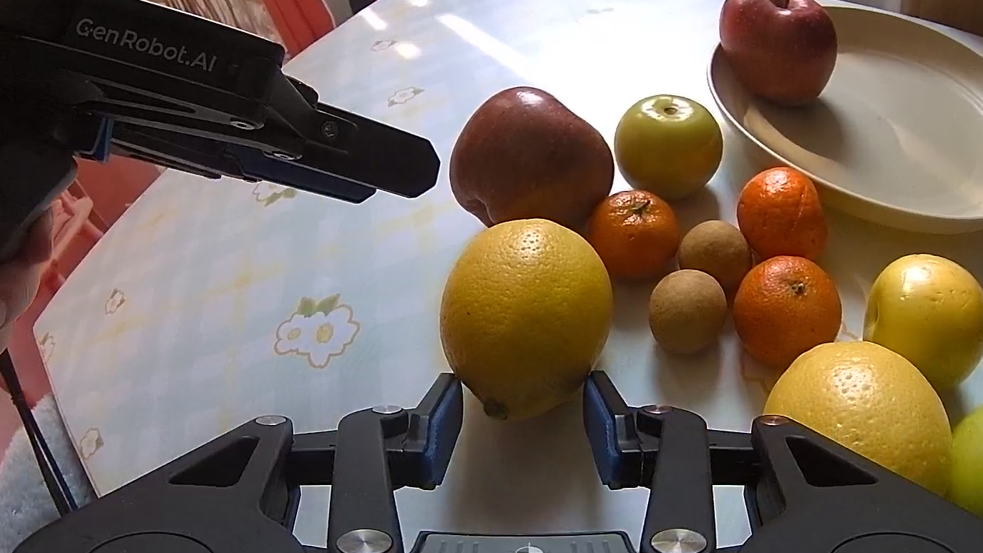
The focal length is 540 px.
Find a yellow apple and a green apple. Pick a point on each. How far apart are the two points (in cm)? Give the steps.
Yellow apple: pixel (930, 308), depth ≈ 13.1 cm
Green apple: pixel (668, 147), depth ≈ 20.9 cm
Difference across the image ≈ 9.1 cm
Depth difference = 20.9 - 13.1 = 7.8 cm
Distance = √(difference across the image² + depth difference²) = √(9.1² + 7.8²) = 12.0 cm
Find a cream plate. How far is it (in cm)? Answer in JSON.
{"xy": [926, 140], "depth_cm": 21.6}
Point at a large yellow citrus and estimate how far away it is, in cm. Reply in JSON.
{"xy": [526, 315], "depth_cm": 12.7}
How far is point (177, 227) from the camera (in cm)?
32.5
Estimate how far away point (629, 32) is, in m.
0.352
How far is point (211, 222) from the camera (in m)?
0.315
